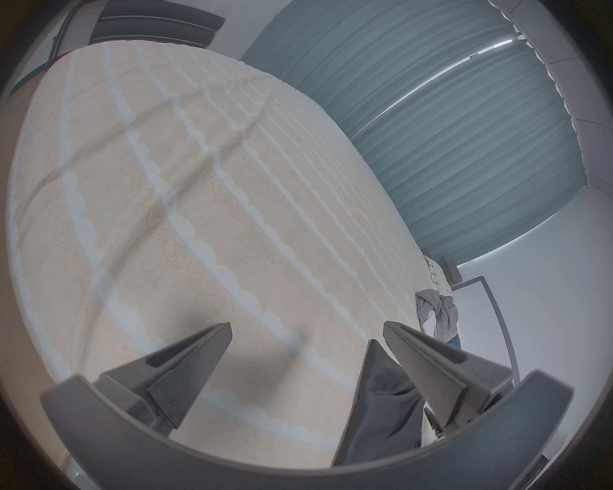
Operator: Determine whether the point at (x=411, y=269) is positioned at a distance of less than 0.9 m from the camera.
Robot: yes
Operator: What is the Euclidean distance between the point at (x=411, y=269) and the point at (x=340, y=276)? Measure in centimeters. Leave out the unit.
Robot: 60.7
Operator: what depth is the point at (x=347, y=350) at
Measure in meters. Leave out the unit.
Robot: 0.193
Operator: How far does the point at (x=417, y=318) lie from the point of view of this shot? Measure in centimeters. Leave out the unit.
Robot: 46.4
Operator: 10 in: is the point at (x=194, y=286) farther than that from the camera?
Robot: no
